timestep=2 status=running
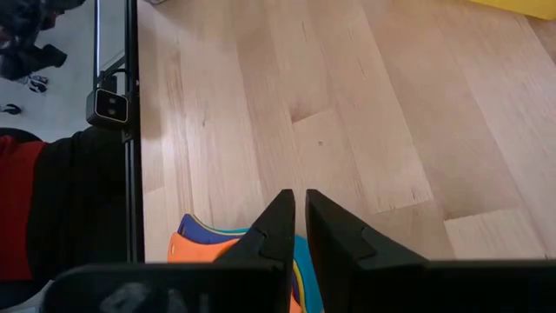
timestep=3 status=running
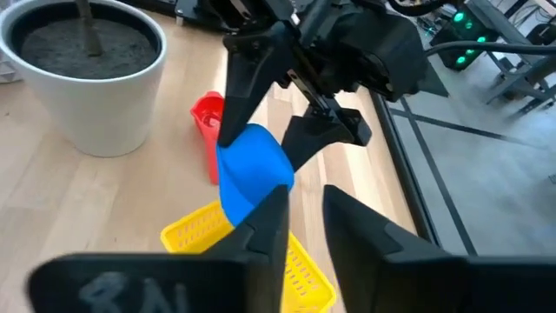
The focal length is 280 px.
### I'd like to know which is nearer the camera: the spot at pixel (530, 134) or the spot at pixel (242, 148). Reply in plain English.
The spot at pixel (242, 148), by the look of it.

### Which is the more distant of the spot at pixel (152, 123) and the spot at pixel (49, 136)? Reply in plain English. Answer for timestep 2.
The spot at pixel (49, 136), by depth.

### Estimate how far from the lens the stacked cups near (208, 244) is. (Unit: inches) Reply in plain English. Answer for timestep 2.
The stacked cups near (208, 244) sits about 8.4 inches away.

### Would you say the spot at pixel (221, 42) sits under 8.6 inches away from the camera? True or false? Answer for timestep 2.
false

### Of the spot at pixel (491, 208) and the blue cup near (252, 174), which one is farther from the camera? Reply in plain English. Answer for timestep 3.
The spot at pixel (491, 208) is further away.

